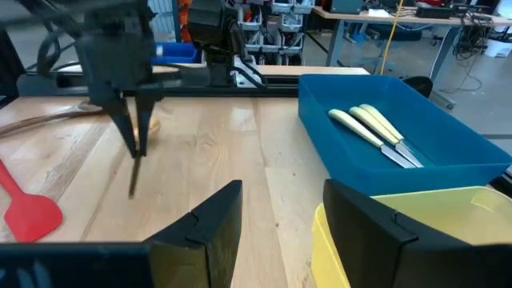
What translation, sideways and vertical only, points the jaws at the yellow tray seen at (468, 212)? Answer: 19.5 cm right, then 9.3 cm down
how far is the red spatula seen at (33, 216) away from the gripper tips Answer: 28.5 cm
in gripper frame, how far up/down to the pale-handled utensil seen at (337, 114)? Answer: 5.0 cm down
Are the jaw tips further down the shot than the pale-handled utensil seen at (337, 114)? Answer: yes
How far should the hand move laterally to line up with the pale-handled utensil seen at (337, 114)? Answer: 12.4 cm right
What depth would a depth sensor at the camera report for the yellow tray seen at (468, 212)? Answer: 24.8 cm
